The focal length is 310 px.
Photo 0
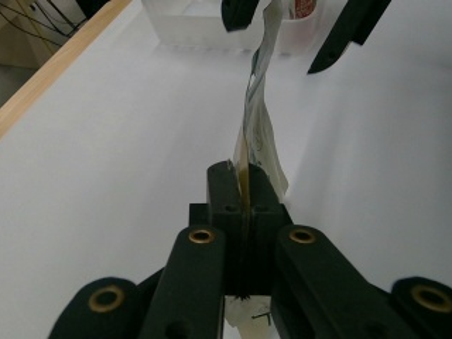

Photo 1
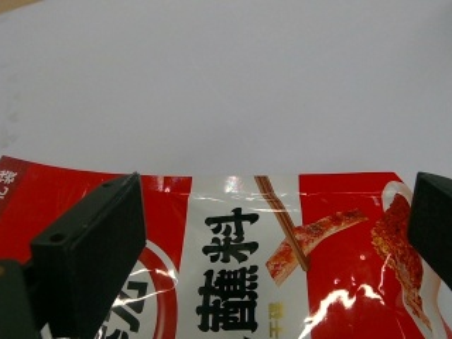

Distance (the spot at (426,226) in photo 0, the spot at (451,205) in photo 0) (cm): 2.8
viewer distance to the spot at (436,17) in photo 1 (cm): 27.1
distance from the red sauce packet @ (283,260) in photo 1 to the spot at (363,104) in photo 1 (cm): 13.6
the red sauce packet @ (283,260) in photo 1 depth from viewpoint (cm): 13.2
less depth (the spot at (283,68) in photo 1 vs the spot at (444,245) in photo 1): spot at (444,245) in photo 1
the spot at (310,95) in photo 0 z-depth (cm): 33.5
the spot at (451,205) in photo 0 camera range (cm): 24.7
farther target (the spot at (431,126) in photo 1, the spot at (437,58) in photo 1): spot at (437,58) in photo 1
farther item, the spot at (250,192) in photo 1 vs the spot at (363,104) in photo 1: spot at (363,104) in photo 1
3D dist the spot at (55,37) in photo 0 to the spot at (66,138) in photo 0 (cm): 146.3
